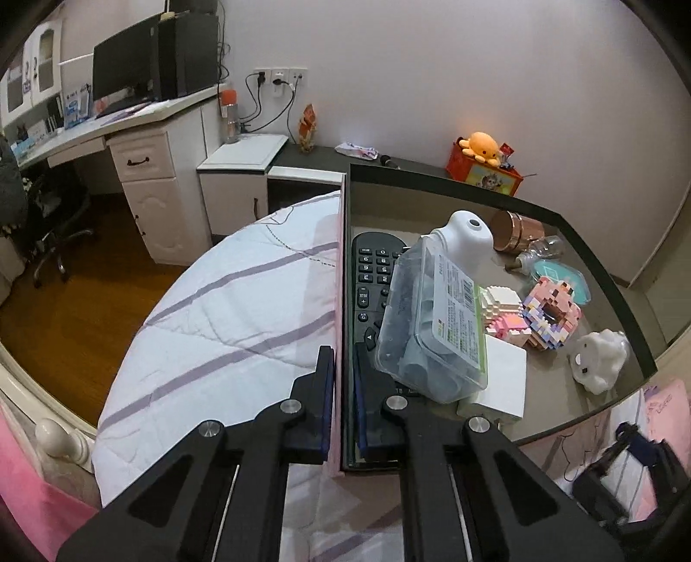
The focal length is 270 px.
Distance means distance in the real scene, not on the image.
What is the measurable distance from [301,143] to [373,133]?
34.4cm

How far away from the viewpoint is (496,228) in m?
0.254

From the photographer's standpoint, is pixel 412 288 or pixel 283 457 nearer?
pixel 283 457

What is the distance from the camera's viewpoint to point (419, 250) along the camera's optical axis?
0.495 ft

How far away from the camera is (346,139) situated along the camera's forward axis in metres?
1.148

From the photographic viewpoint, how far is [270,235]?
0.751 ft

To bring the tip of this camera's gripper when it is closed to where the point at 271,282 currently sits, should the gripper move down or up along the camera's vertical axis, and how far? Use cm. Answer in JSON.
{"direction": "up", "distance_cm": 3.6}

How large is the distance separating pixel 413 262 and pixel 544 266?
0.509 ft

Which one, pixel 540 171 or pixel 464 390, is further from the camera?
pixel 540 171

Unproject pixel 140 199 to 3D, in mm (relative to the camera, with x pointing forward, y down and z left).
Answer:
(802, -336, 789)

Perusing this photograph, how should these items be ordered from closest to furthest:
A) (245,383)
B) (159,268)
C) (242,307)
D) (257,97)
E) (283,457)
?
1. (283,457)
2. (245,383)
3. (242,307)
4. (257,97)
5. (159,268)

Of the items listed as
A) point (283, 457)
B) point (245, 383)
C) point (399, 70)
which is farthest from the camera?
point (399, 70)

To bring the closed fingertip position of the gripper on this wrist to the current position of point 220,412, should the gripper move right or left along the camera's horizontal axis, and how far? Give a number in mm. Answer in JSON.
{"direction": "left", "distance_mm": 67}

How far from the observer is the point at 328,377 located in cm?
9.6

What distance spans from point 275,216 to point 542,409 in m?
0.284

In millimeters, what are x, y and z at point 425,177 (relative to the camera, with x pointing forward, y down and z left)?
(235, -104, -84)

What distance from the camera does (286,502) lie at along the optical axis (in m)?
0.101

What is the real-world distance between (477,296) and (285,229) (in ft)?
0.559

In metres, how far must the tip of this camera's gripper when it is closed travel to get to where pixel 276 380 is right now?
0.045

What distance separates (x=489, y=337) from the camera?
14.3 centimetres

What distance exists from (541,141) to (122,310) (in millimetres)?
2254

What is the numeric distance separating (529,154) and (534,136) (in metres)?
0.117

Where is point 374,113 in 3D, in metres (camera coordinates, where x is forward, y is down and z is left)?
(1.041, -0.787, -0.162)

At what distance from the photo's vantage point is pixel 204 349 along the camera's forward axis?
0.150 metres

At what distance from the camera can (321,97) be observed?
99.2 centimetres

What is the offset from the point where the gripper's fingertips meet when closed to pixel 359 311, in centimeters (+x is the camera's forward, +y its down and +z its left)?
(3.1, -1.8, -1.3)
